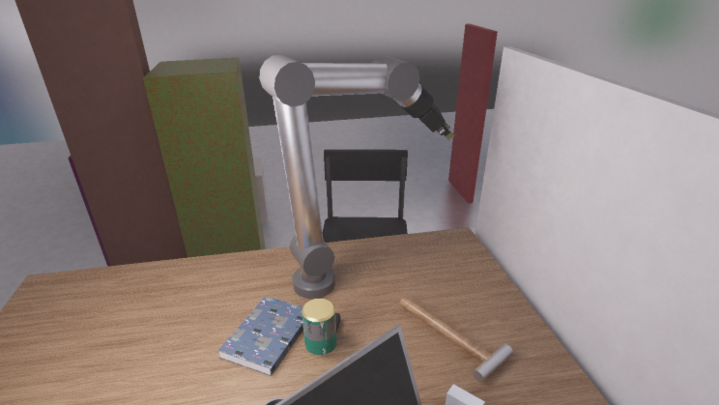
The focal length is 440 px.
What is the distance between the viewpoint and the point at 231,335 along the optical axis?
98.9 cm

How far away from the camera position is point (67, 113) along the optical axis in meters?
2.130

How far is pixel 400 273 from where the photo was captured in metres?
1.237

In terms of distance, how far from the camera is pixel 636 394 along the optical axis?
0.837 meters

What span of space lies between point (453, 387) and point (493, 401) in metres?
0.096

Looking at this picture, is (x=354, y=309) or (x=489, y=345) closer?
(x=489, y=345)

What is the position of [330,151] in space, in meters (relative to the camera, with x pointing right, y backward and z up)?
(-0.151, -2.191, 0.254)

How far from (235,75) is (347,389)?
5.483 ft

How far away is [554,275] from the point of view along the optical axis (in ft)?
3.494

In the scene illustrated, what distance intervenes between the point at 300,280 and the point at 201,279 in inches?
11.58

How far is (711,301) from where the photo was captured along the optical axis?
0.675m

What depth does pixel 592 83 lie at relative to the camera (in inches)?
34.95

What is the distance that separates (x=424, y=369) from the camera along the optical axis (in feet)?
3.071

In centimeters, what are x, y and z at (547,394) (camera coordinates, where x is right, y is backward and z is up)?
(37.9, -88.2, -39.0)

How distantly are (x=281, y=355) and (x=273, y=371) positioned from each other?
4.0 cm
